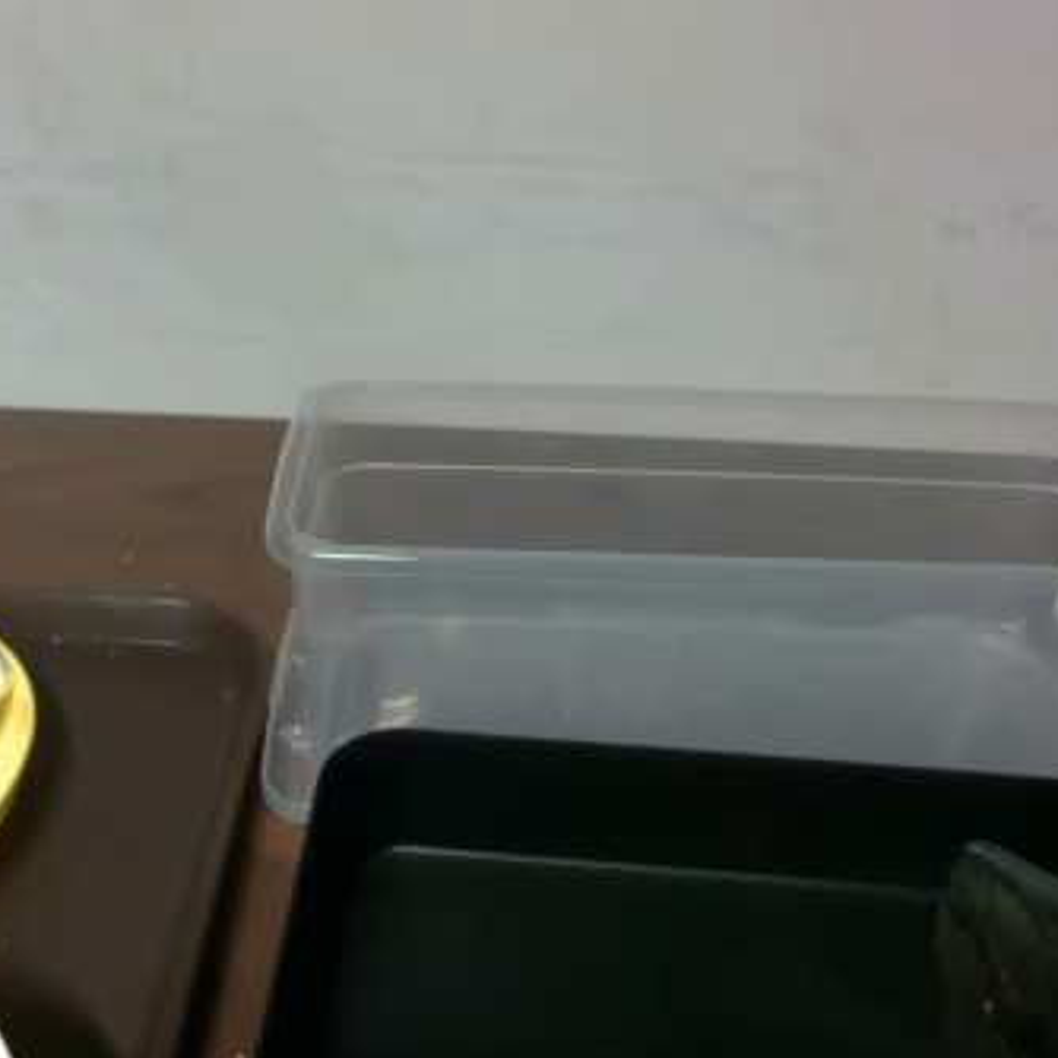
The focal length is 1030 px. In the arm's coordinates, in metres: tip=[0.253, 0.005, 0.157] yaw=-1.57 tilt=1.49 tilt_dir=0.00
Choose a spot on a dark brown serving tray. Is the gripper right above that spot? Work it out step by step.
Dark brown serving tray: at (77, 917)
Going straight down, the gripper lands: below the image
Offset right in the image: about -0.096 m
Offset up in the image: about 0.143 m
Image right, in the arm's axes = (cos(yaw), sin(yaw)) = (cos(-1.57), sin(-1.57)) = (0.001, -1.000)
Image up, in the arm's axes = (-sin(yaw), cos(yaw)) = (1.000, 0.001)
Move = offset right * image right + offset up * image up = -0.096 * (0.001, -1.000) + 0.143 * (1.000, 0.001) = (0.143, 0.096) m
New position = tip + move = (0.253, 0.005) + (0.143, 0.096) = (0.396, 0.101) m
Distance to move = sqrt(0.143^2 + 0.096^2) = 0.172 m
Lined up (within 0.02 m)? 0.172 >= 0.02, so no
